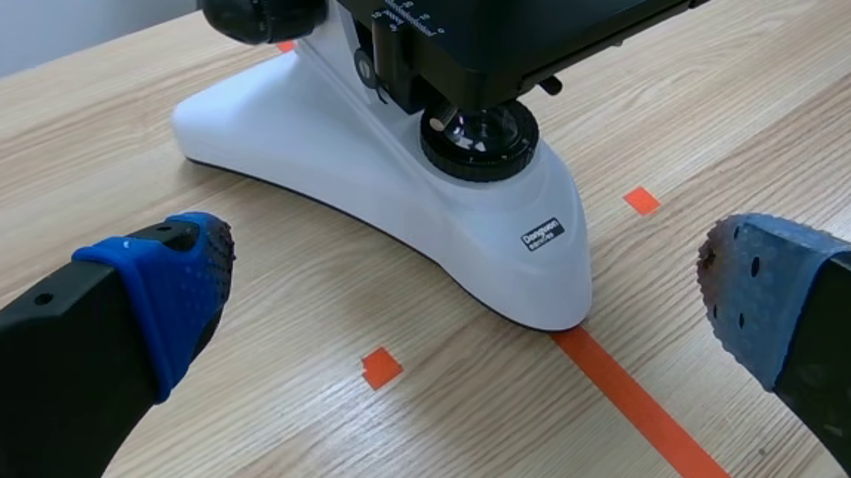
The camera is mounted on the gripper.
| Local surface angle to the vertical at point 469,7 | 86° |
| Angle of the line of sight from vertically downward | 38° |
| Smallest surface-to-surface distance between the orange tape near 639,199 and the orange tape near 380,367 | 20cm |
